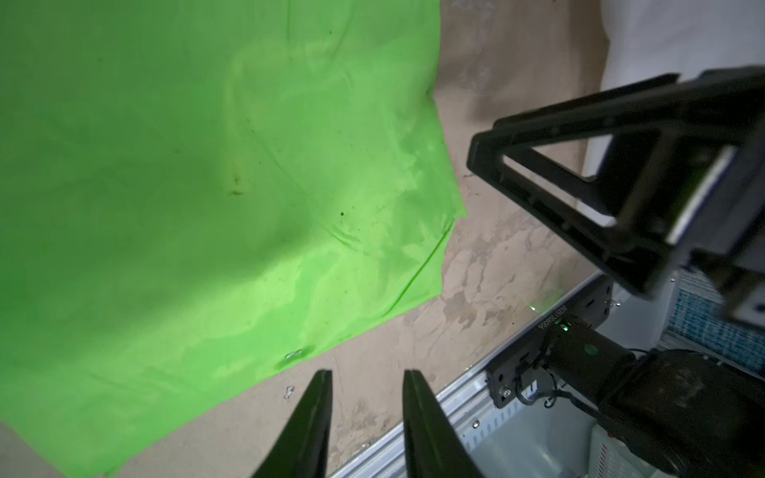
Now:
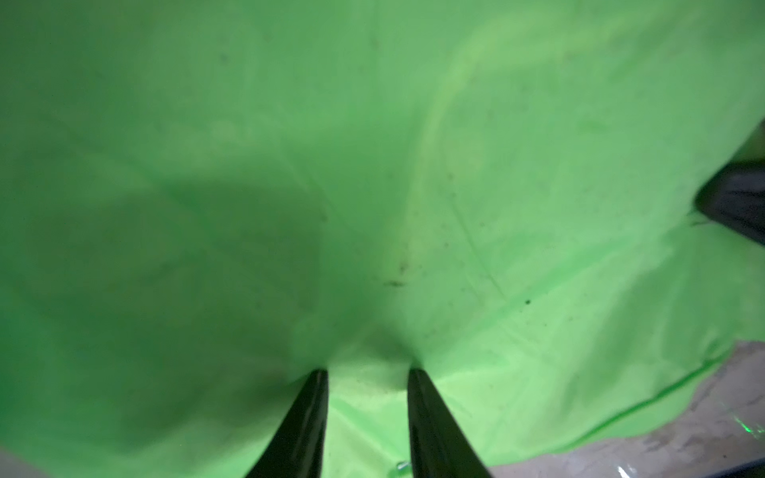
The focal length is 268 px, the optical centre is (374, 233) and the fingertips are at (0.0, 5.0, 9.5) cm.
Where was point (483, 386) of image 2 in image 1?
[332, 279]
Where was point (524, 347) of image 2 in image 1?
[351, 247]
